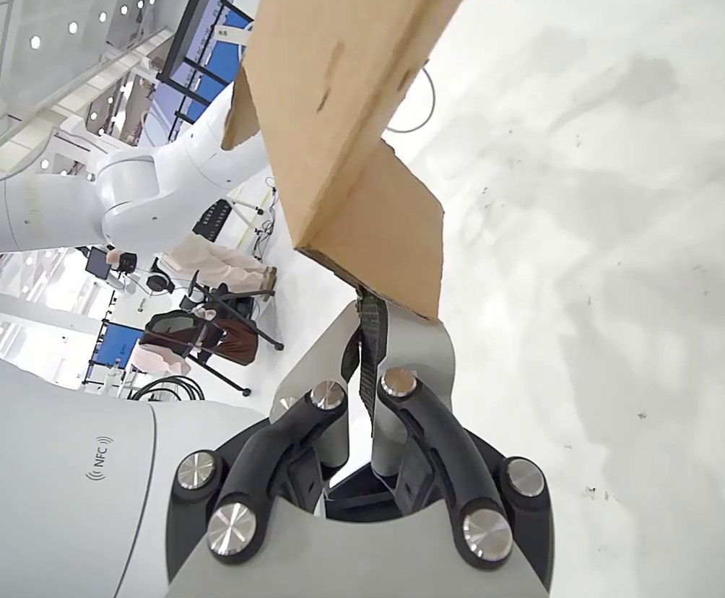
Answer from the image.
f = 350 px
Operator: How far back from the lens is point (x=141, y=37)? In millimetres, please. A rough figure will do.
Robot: Estimated at 4623 mm.
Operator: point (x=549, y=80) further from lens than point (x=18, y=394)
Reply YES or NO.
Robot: YES.
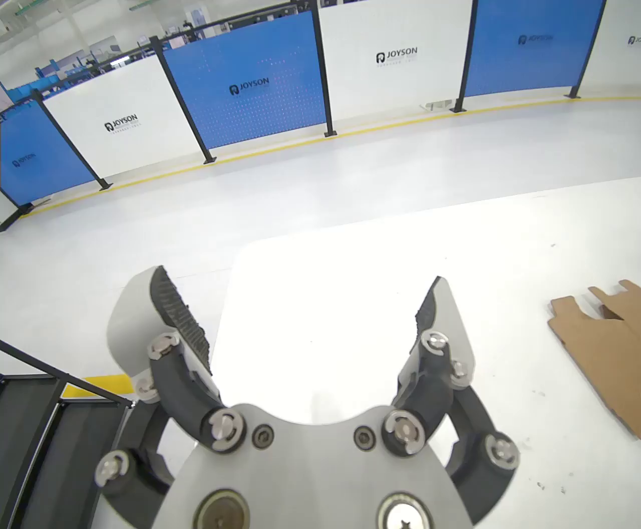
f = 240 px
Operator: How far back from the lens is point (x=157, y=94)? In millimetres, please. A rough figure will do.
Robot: Estimated at 2135 mm.
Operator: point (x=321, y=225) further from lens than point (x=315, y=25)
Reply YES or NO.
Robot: NO.
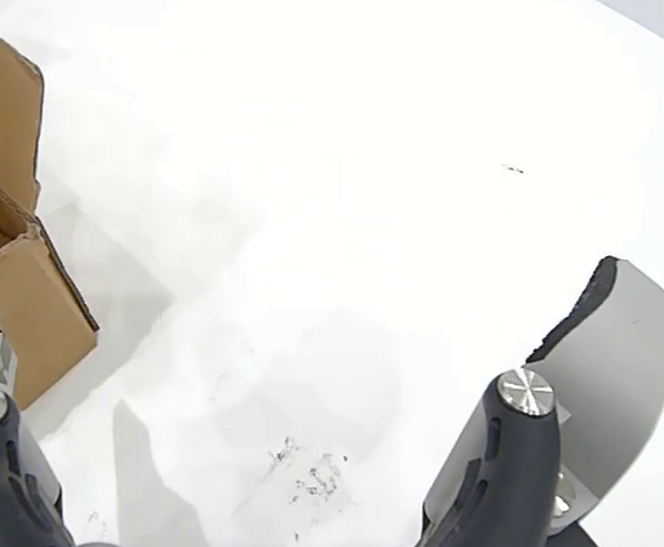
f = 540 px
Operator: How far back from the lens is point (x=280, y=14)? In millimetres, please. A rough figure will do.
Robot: Estimated at 293 mm.
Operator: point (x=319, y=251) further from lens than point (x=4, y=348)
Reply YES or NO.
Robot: YES.
